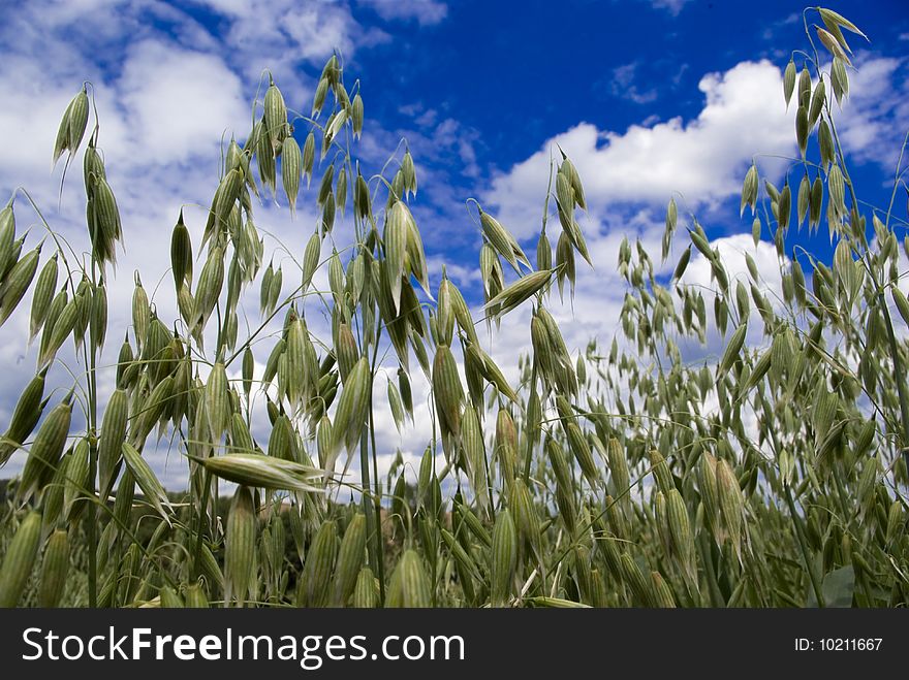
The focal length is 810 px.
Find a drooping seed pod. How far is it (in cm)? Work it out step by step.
Pixel: (240, 545)
Opposite edges: (239, 603), (243, 486)
Apparent size = sqrt((243 - 239)^2 + (603 - 486)^2) = 117 px
Physical size ≈ 2.4 cm
Depth = focal length * physical size / apparent size = 810 * 2.4 / 117 = 16.6 cm
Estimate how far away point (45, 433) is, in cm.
20.0
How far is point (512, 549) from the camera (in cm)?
18.8
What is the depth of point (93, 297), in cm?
21.7
